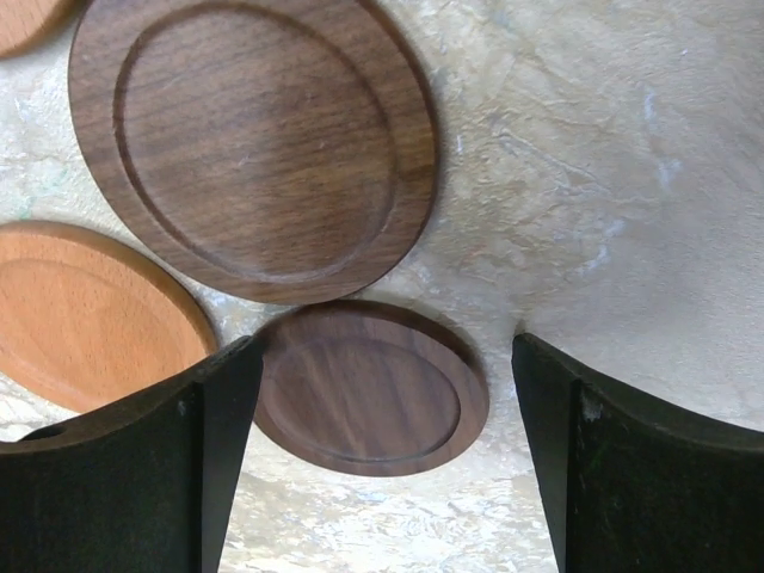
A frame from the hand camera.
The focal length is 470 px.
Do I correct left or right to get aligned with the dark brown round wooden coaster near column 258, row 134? left
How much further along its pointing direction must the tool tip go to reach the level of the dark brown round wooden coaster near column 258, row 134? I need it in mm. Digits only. 17
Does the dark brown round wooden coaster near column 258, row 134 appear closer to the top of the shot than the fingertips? yes
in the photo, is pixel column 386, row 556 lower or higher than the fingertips lower
